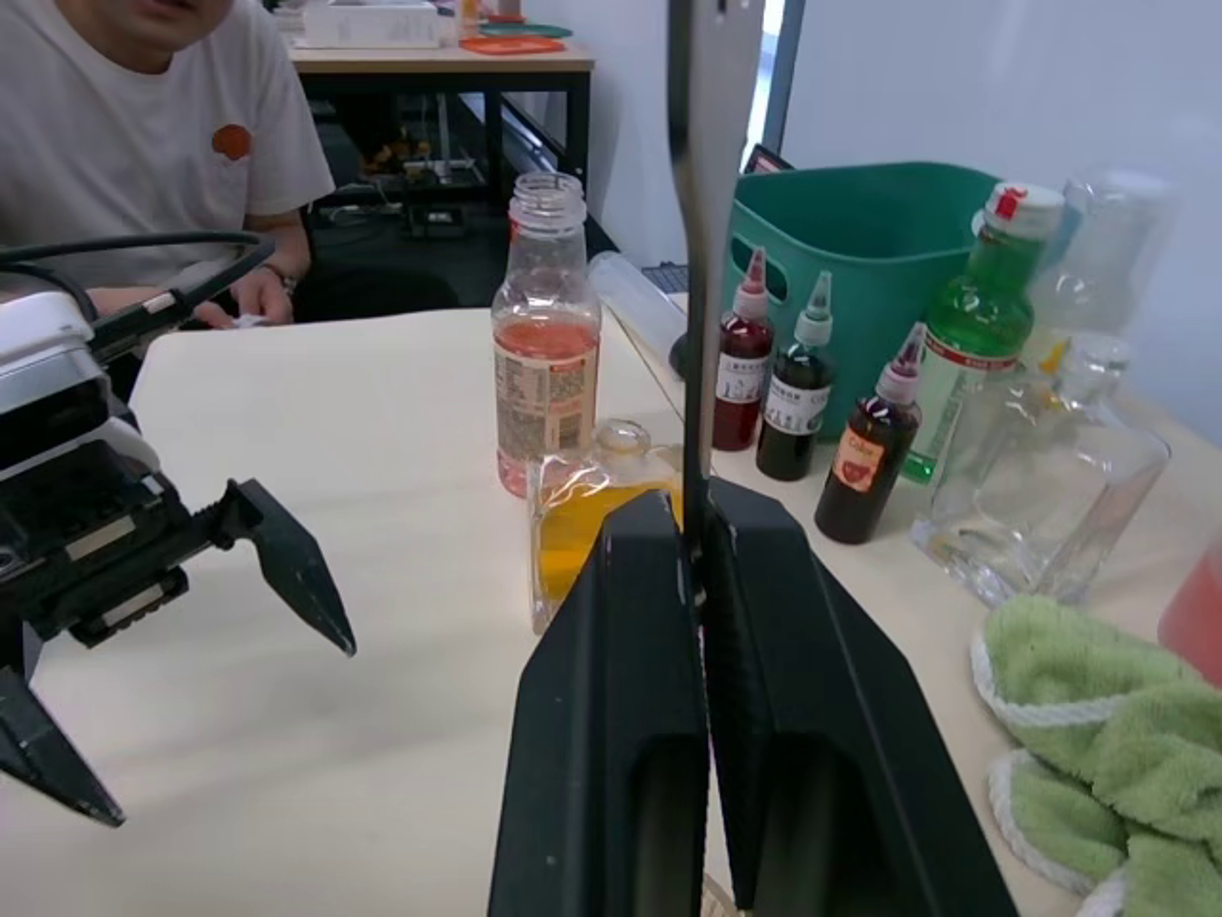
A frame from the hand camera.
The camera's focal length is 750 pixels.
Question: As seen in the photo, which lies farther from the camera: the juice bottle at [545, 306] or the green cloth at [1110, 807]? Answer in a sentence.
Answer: The farther one is the juice bottle.

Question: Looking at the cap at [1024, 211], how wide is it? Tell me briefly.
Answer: Looks like 28mm.

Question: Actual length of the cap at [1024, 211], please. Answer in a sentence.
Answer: It measures roughly 40mm.

